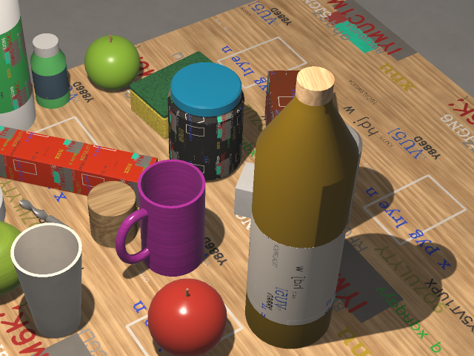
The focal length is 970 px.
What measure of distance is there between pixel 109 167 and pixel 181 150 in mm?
83

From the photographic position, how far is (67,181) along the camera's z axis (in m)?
1.086

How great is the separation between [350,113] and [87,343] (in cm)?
45.1

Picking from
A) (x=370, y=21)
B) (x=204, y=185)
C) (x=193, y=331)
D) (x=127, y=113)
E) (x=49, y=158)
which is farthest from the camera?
(x=370, y=21)

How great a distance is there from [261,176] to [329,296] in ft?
0.555

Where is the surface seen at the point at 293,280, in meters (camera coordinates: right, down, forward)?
(0.052, 0.093, 0.884)

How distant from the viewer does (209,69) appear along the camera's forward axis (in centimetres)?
108.0

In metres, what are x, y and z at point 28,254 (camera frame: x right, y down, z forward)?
(-0.199, 0.073, 0.929)

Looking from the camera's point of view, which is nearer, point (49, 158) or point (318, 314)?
point (318, 314)

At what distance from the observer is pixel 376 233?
1071 mm

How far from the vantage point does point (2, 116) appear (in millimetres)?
1132

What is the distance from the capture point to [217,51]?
1.284m

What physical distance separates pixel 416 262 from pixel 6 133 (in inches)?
18.92

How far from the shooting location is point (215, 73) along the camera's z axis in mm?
1076

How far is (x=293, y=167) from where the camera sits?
2.600ft

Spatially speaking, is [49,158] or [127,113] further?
[127,113]

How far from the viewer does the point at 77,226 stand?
3.491 feet
